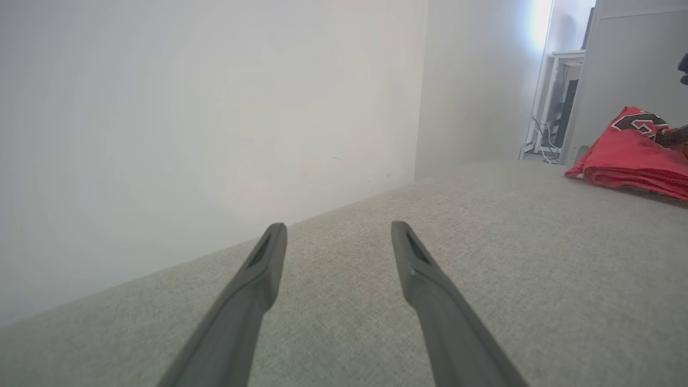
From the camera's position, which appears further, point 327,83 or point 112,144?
point 327,83

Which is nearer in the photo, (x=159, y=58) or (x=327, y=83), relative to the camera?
(x=159, y=58)

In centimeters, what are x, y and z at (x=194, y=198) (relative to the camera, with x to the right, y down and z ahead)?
(-18.2, 2.1, 32.1)

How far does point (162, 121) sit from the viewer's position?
0.928 feet

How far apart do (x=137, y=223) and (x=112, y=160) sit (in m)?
0.074

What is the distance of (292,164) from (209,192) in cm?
12.6

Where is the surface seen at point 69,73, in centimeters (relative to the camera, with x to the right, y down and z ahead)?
(-24.7, -9.9, 22.6)

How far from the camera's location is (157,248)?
0.999ft

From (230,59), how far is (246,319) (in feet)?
1.068

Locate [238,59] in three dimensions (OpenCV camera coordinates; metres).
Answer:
(-0.126, -0.150, 0.320)

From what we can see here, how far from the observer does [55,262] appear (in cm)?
24.4

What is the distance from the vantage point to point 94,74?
237mm

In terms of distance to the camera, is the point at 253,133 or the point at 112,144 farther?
the point at 253,133

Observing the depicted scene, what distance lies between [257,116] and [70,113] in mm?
186

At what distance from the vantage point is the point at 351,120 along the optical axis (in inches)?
18.48

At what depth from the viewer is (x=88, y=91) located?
23.8 centimetres

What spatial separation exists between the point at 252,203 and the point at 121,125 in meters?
0.174

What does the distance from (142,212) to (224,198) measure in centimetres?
9.1

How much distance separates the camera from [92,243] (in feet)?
0.862

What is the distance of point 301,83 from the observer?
38.6cm

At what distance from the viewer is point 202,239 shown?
1.105ft
